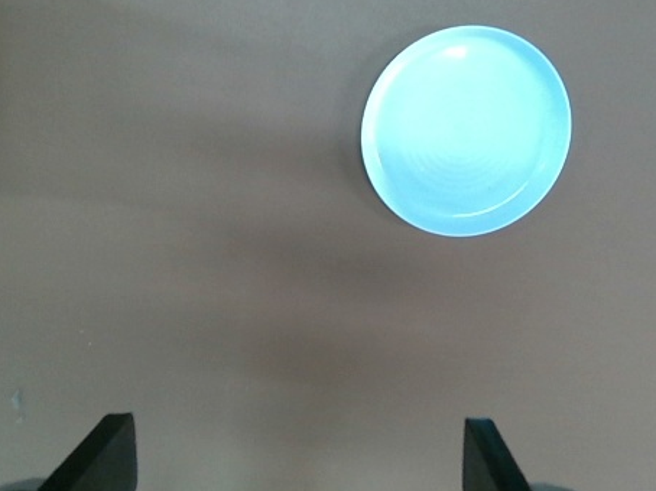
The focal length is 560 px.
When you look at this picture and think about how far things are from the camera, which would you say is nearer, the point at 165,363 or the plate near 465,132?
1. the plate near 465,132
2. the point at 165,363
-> 1
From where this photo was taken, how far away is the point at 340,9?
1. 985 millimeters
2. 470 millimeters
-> 2
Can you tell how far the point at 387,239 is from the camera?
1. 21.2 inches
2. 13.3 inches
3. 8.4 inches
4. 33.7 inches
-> 1
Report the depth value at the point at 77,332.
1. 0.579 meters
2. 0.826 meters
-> 1
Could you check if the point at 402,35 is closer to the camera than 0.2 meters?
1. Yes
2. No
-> 2
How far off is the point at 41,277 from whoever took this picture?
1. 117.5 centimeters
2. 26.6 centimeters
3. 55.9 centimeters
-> 3
